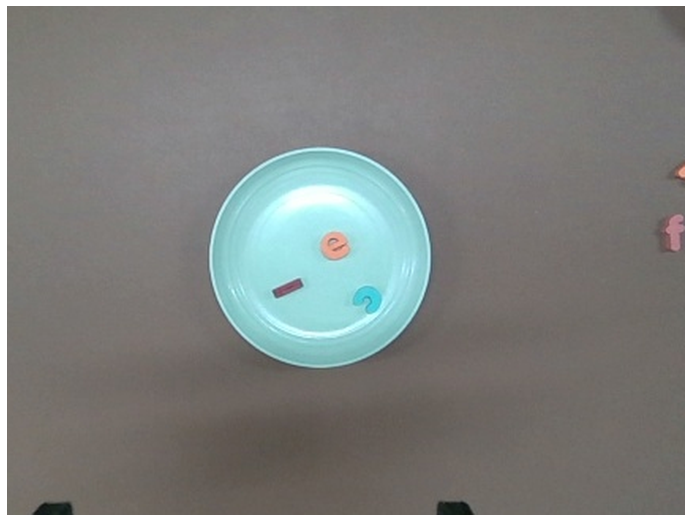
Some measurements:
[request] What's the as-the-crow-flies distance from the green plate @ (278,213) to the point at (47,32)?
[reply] Around 10.5 inches
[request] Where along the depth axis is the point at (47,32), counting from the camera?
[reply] Around 21.2 inches
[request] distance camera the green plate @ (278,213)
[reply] Around 22.1 inches
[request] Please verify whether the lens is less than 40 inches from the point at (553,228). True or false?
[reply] True
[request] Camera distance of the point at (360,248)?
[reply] Around 22.4 inches
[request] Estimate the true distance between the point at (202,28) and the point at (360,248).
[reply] Around 9.6 inches
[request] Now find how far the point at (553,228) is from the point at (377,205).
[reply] Around 6.5 inches
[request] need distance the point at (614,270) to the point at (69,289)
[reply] Around 20.2 inches
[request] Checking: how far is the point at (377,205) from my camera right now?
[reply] Around 22.2 inches
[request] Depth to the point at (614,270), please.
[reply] Around 23.3 inches
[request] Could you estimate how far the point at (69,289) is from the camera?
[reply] Around 22.0 inches
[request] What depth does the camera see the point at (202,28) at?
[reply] Around 21.6 inches
